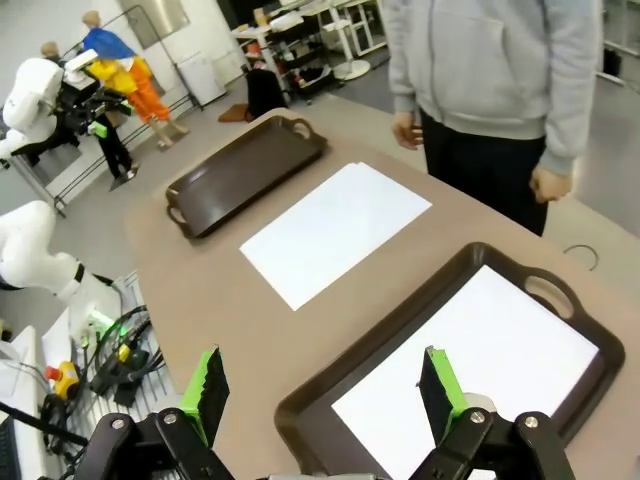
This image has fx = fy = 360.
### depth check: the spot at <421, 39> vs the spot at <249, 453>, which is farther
The spot at <421, 39>

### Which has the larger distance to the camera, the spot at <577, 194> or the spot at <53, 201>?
The spot at <53, 201>

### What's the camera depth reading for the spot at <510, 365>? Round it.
About 0.39 meters

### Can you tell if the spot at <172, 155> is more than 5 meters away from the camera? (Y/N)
N

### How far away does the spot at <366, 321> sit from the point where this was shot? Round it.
About 0.51 meters

